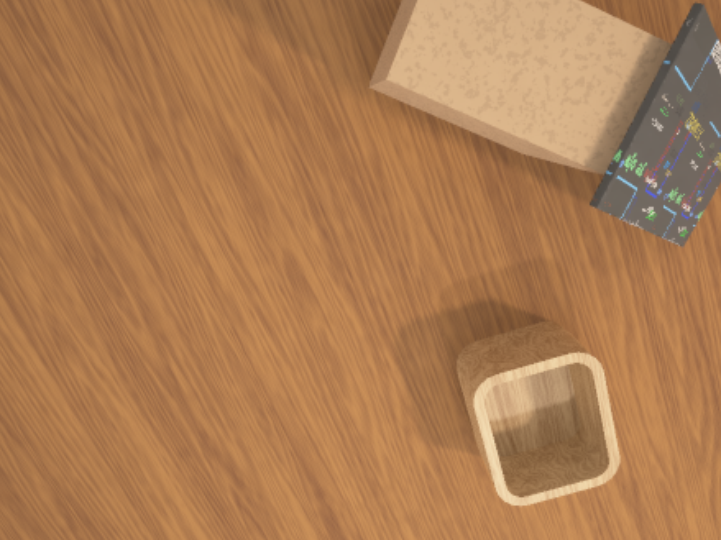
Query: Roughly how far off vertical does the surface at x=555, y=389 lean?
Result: About 90 degrees
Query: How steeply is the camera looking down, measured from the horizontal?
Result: About 75 degrees
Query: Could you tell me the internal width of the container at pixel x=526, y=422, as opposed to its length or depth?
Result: About 6.6 cm
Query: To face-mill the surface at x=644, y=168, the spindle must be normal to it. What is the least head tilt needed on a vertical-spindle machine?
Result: About 46 degrees
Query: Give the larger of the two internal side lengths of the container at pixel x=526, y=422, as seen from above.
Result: About 8.3 cm
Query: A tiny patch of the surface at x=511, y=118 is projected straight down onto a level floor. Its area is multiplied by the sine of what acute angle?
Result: About 90 degrees
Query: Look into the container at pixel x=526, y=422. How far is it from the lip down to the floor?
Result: About 4.7 cm
